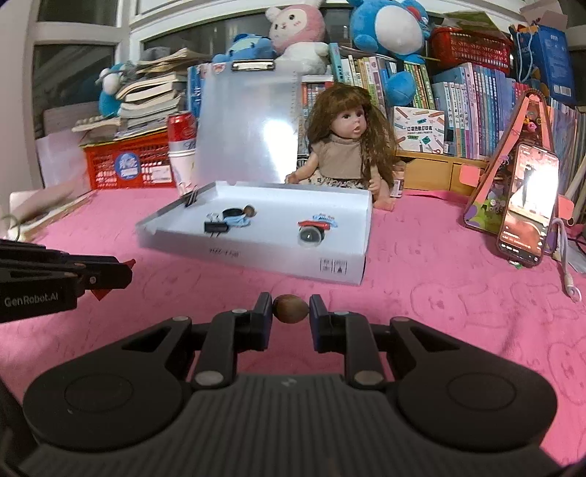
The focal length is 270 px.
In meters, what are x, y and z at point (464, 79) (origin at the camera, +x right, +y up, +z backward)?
(0.386, 0.342, -0.443)

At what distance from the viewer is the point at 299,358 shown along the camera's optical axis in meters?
0.189

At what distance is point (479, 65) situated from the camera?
433mm

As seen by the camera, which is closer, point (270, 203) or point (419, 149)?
point (270, 203)

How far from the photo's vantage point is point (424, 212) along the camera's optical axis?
1.490 feet

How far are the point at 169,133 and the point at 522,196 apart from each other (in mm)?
657

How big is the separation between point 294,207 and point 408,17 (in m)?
0.551

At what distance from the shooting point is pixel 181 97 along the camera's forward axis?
55.1 cm

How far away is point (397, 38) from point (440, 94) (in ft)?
0.538

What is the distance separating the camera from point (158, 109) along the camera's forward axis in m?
0.556

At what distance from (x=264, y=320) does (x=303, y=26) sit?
692mm

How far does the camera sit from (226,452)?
3.5 centimetres

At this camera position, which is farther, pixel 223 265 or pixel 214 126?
pixel 214 126

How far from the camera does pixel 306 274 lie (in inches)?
10.94

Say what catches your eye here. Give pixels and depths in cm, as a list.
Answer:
- small brown nut-like ball (291, 309): 12.9 cm
- shallow white box (256, 253): 28.6 cm

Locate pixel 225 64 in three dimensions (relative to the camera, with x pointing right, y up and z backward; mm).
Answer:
(-147, 384, -524)

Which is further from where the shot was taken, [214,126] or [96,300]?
[214,126]

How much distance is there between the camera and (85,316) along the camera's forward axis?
0.696ft
